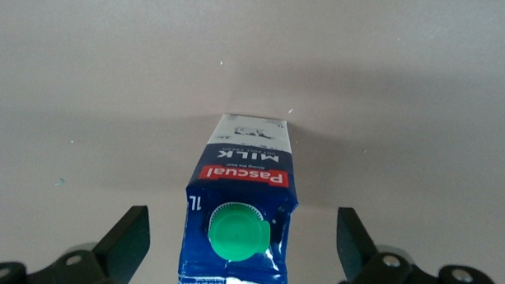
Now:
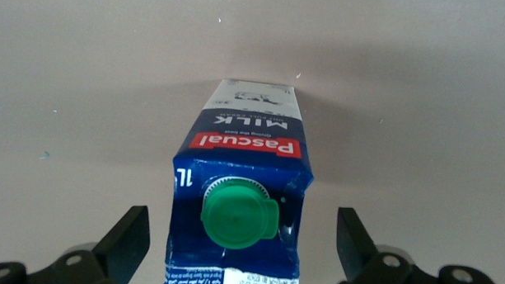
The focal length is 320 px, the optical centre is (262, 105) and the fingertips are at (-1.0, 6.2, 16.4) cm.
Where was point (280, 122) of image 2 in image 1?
[272, 156]
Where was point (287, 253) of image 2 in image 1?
[277, 265]
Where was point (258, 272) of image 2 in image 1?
[253, 281]
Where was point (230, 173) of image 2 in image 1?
[231, 199]
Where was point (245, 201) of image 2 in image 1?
[243, 222]
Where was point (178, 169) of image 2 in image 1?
[190, 196]
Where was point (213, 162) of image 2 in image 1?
[218, 190]
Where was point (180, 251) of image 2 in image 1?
[190, 263]
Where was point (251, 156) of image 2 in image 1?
[248, 185]
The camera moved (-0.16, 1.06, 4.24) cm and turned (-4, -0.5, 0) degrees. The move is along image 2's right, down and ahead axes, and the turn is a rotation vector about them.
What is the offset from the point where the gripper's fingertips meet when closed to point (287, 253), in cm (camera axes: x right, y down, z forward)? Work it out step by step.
Match in image 1: (277, 265)
Lens distortion: small
Corrected for the turn = (277, 265) rotated by (4, 0.5, 0) degrees = (279, 238)
Parallax in y = 238 - 253 = -15 px
Pixels from centre = 238 - 105 = 133 px
Depth = (focal length × move down - pixels from centre × move ahead) / parallax = (320 × 1.06 - 133 × 4.24) / (-15) = (339.2 - 563.92) / (-15) = -224.72 / (-15) = 15.0 cm
Right of the camera = (x - centre x) × depth / focal length = (287 - 262) × 15.0 / 320 = 1.2 cm
Down from the camera = (y - centre y) × depth / focal length = (253 - 105) × 15.0 / 320 = 6.9 cm
From the fingertips = (right, down, depth) - fingertips = (1.2, 6.9, 15.0) - (-1.0, 6.2, 16.4) = (2.2, 0.7, -1.4) cm
Between the fingers? maybe
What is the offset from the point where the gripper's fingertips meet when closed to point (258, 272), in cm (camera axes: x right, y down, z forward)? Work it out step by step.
Match in image 1: (253, 281)
Lens distortion: small
Corrected for the turn = (253, 281) rotated by (4, 0.5, 0) degrees = (256, 253)
Parallax in y = 253 - 272 = -19 px
Pixels from centre = 253 - 105 = 148 px
Depth = (focal length × move down - pixels from centre × move ahead) / parallax = (320 × 1.06 - 148 × 4.24) / (-19) = (339.2 - 627.52) / (-19) = -288.32 / (-19) = 15.2 cm
Right of the camera = (x - centre x) × depth / focal length = (258 - 262) × 15.2 / 320 = -0.2 cm
Down from the camera = (y - centre y) × depth / focal length = (272 - 105) × 15.2 / 320 = 7.9 cm
From the fingertips = (right, down, depth) - fingertips = (-0.2, 7.9, 15.2) - (-1.0, 6.2, 16.4) = (0.8, 1.7, -1.2) cm
Between the fingers? maybe
